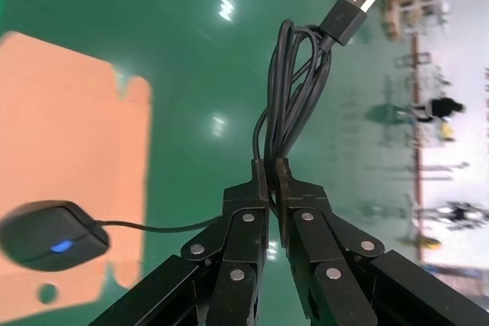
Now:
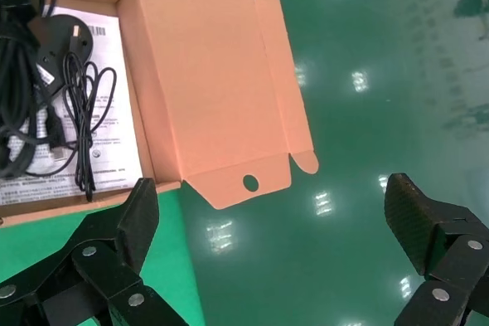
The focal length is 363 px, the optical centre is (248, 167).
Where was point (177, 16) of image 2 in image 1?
[19, 106]
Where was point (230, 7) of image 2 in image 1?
[90, 106]
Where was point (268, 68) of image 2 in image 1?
[115, 172]
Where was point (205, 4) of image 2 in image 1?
[58, 99]
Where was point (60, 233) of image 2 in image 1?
out of view
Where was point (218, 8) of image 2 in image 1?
[74, 105]
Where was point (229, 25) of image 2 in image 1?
[81, 123]
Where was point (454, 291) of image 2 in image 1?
on the gripper
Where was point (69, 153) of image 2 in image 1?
out of view
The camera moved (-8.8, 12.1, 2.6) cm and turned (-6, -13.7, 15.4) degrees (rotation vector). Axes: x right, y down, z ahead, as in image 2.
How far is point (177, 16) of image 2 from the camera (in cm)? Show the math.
In image 1: (19, 106)
Lens distortion: small
Without the rotation = (19, 106) rotated by (6, 13.7, -15.4) degrees = (112, 122)
Shift in y = 122 - 16 = 106 px
Pixels from centre = 122 - 167 = -45 px
Depth = (focal length · move down - pixels from centre · move ahead) / shift = (363 · 12.1 - (-45) · 2.6) / 106 = (4392.3 - (-117)) / 106 = 4509.3 / 106 = 42.5 cm
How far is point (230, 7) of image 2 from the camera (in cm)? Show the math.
In image 1: (90, 106)
Lens distortion: small
Without the rotation = (90, 106) rotated by (6, 13.7, -15.4) degrees = (168, 103)
Shift in y = 103 - 7 = 96 px
Pixels from centre = 103 - 167 = -64 px
Depth = (focal length · move down - pixels from centre · move ahead) / shift = (363 · 12.1 - (-64) · 2.6) / 96 = (4392.3 - (-166.4)) / 96 = 4558.7 / 96 = 47.5 cm
